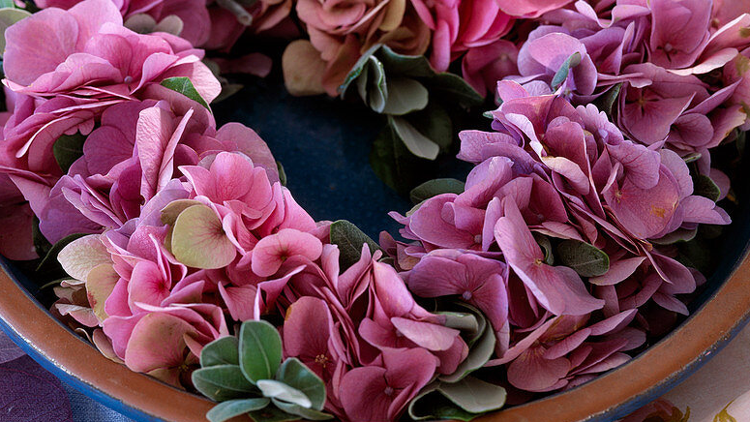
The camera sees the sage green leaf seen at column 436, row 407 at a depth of 499 mm.
